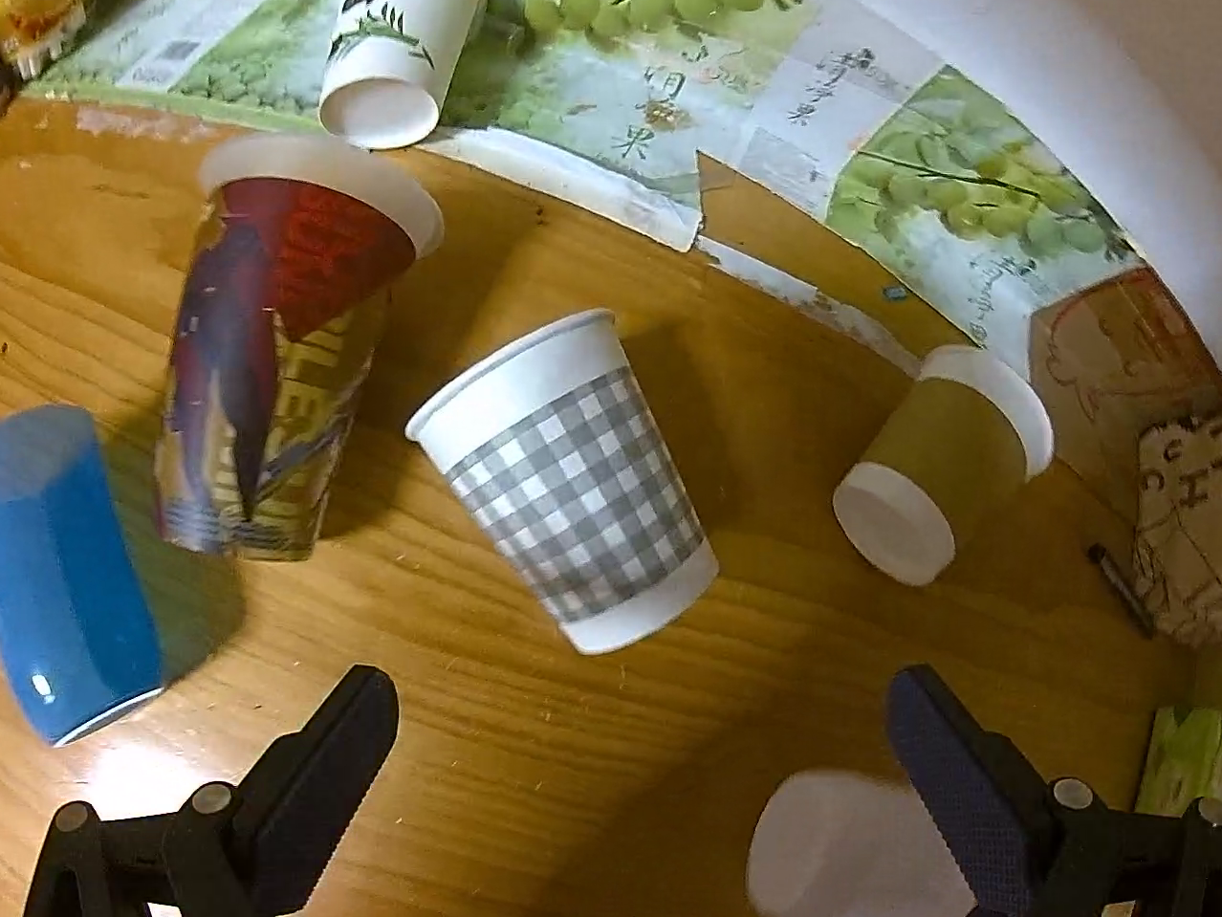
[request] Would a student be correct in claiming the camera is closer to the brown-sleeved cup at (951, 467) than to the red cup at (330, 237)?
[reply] no
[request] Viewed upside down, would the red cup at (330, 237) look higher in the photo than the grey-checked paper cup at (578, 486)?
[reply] no
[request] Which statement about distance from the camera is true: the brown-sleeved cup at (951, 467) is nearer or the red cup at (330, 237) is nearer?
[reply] the red cup is nearer
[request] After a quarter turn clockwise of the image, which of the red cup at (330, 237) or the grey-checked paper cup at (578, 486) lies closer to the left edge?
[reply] the grey-checked paper cup
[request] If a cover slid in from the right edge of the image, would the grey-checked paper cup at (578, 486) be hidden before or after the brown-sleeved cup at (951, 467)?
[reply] after
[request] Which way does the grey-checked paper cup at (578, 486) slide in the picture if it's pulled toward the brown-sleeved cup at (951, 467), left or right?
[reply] right
